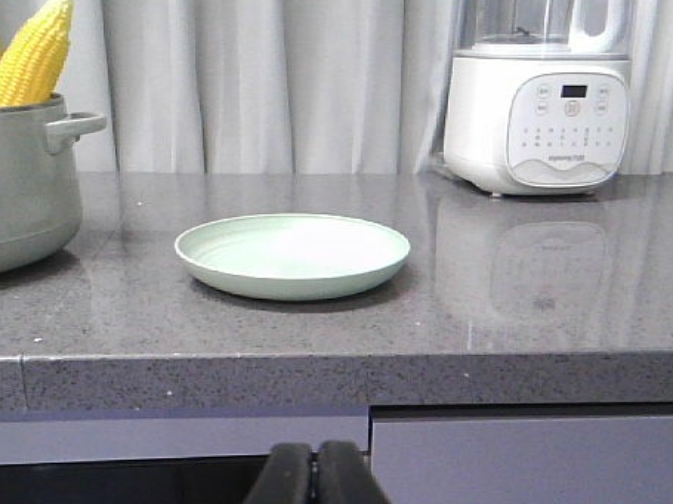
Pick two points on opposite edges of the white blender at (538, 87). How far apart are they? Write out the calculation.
Physical size ≈ 21.6 cm
Edges: (450, 84), (628, 91)
Size in the image = √((628 - 450)² + (91 - 84)²) = 178 px
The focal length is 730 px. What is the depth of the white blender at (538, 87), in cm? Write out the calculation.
Depth = focal length × physical size / size in the image = 730 × 21.6 / 178 = 88.6 cm
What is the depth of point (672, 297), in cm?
59.8
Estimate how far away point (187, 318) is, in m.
0.54
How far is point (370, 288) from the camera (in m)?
0.60
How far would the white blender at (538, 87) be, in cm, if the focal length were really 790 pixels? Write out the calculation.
Depth = focal length × physical size / size in the image = 790 × 21.6 / 178 = 95.9 cm
